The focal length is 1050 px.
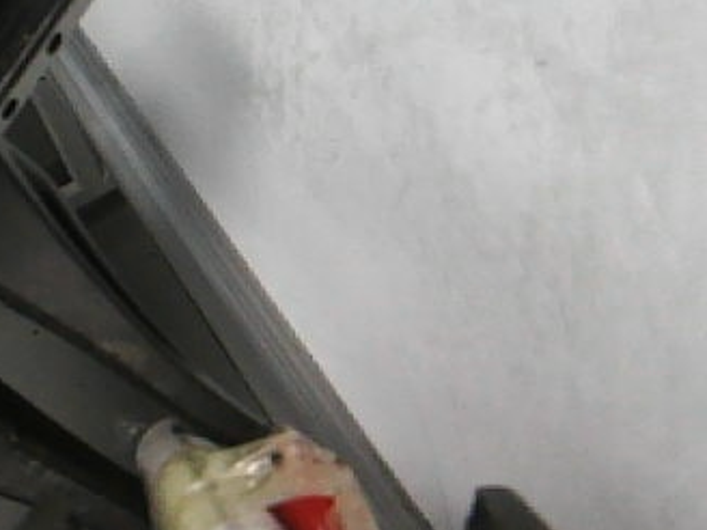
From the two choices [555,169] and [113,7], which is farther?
[113,7]

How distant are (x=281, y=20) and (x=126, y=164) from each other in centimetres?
7.4

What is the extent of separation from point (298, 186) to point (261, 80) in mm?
32

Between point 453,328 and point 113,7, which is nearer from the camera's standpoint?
point 453,328

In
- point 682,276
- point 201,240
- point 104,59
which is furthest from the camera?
point 104,59

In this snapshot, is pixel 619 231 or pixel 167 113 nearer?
pixel 619 231

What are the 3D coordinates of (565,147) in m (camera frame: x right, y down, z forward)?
(0.043, -0.024, 0.219)

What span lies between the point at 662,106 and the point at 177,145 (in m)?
0.15

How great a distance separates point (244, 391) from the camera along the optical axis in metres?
0.28

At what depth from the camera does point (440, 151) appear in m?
0.24

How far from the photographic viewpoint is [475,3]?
0.758ft

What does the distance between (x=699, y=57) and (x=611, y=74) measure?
0.69 inches

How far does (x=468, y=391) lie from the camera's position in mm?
238

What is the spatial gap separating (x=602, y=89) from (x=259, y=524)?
0.13m

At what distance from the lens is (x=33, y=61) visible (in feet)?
0.57

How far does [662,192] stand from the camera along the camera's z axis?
0.20 m

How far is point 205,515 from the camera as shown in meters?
0.12

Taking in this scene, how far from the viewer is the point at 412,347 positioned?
24.8 cm

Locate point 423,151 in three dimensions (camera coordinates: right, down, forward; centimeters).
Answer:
(1.6, -2.6, 24.3)

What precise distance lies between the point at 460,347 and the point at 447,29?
7.1 centimetres

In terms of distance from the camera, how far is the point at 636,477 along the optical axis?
212 millimetres

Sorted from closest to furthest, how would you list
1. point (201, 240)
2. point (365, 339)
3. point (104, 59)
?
point (365, 339) → point (201, 240) → point (104, 59)

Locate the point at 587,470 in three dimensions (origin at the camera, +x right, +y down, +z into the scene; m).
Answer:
(0.047, 0.042, 0.219)
